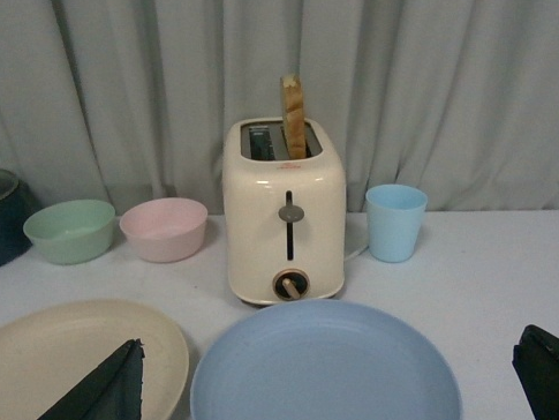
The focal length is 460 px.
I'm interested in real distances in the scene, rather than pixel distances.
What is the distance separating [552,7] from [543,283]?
0.33m

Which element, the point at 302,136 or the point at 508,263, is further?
the point at 508,263

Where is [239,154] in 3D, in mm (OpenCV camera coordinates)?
(-44, -60, 502)

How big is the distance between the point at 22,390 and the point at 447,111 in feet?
1.96

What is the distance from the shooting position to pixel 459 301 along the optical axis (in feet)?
1.74

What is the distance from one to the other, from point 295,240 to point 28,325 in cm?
29.1

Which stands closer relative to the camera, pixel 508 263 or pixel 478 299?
pixel 478 299

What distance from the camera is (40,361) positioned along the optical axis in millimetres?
436

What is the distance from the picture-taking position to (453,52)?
1.905 feet

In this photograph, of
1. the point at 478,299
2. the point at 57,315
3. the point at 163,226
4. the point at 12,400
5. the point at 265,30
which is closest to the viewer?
the point at 12,400

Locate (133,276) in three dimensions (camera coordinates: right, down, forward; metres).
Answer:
(-0.189, 0.086, 0.587)

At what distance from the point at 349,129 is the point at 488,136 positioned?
0.653 feet

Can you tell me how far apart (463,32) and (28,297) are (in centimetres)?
62.3

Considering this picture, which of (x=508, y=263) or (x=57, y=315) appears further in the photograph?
(x=508, y=263)

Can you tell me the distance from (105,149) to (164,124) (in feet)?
0.31

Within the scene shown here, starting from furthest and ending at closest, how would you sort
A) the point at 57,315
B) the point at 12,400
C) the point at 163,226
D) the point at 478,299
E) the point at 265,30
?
the point at 163,226
the point at 265,30
the point at 478,299
the point at 57,315
the point at 12,400

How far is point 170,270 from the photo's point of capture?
23.44 inches

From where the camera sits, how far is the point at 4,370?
1.388 ft

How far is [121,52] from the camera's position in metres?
0.58

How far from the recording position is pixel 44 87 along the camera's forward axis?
1.983ft

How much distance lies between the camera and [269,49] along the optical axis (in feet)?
1.93

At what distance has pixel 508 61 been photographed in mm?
604

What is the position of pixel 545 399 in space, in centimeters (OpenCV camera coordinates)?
(5.3, 3.8, 8.8)
